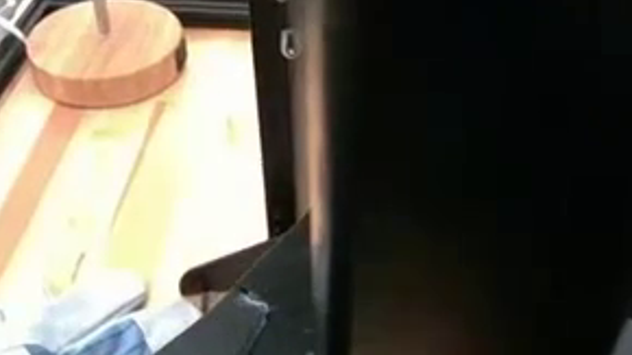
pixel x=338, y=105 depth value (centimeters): 4.6
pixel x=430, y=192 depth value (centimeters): 5.0
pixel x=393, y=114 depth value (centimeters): 4.6
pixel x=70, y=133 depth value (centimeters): 55.4
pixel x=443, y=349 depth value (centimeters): 5.9
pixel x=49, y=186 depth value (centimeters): 51.4
